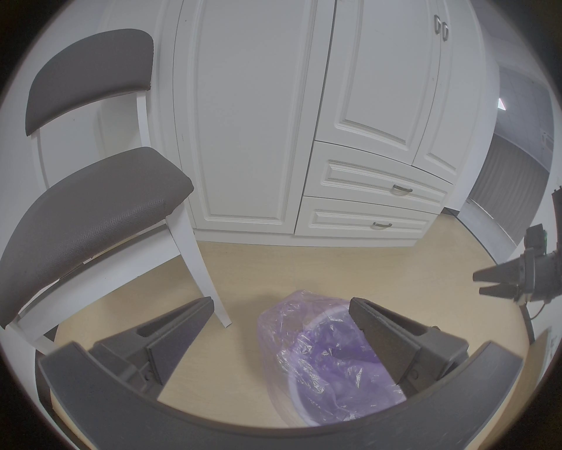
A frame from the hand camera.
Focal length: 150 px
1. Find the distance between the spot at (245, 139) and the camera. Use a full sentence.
From the viewpoint of this photo, the spot at (245, 139) is 38.1 cm away.
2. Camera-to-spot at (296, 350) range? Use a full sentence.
The spot at (296, 350) appears at a camera distance of 18.3 cm.
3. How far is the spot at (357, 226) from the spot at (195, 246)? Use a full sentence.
A string stretched from the spot at (357, 226) to the spot at (195, 246) would measure 61.6 cm.
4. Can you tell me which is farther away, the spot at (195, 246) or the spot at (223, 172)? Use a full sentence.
Seen from the camera, of the spot at (195, 246) and the spot at (223, 172) the further one is the spot at (223, 172).
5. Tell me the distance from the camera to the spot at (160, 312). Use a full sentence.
Along the camera's viewing axis, the spot at (160, 312) is 37.2 cm out.
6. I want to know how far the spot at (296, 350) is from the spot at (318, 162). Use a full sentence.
The estimated distance from the spot at (318, 162) to the spot at (296, 350) is 45.7 cm.
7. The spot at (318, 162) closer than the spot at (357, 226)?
Yep
